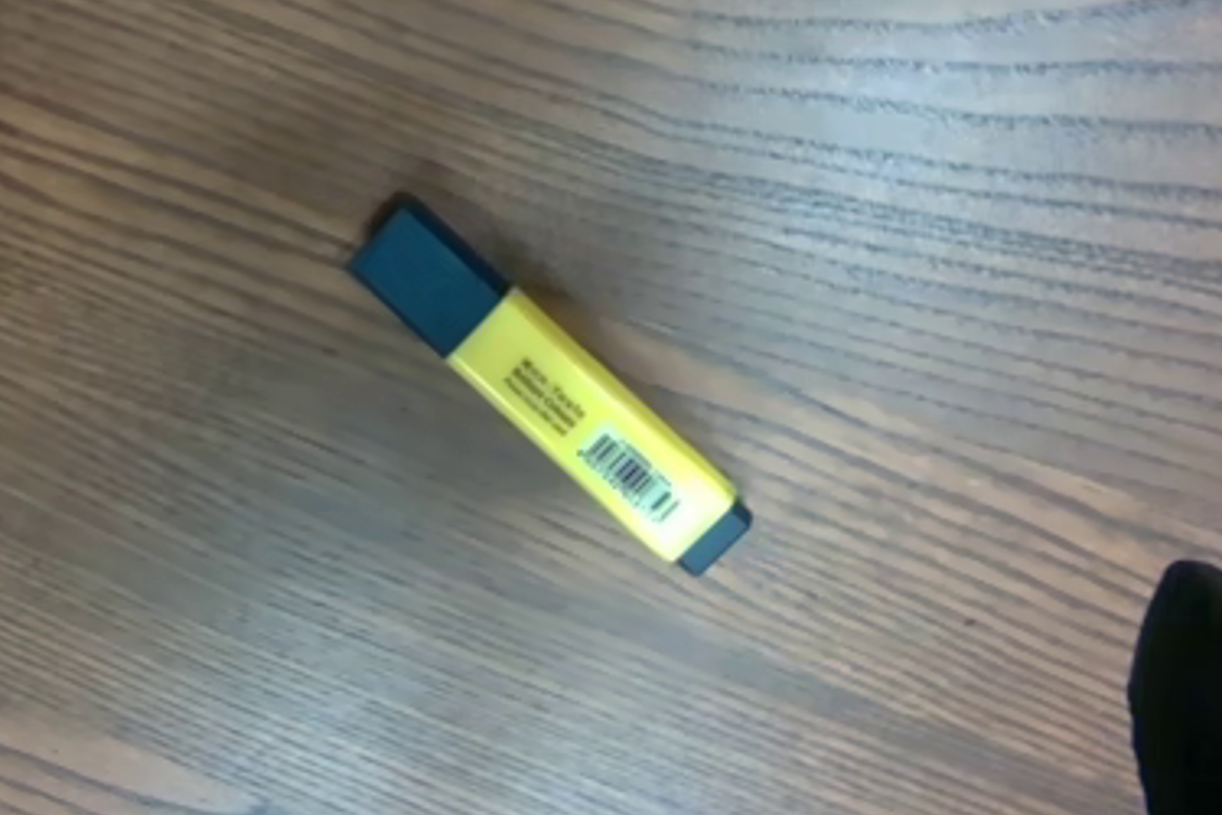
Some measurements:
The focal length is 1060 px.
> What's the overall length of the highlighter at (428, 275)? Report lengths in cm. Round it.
approximately 12 centimetres
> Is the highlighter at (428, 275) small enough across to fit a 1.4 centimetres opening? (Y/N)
N
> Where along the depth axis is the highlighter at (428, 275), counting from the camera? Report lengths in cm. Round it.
approximately 25 centimetres
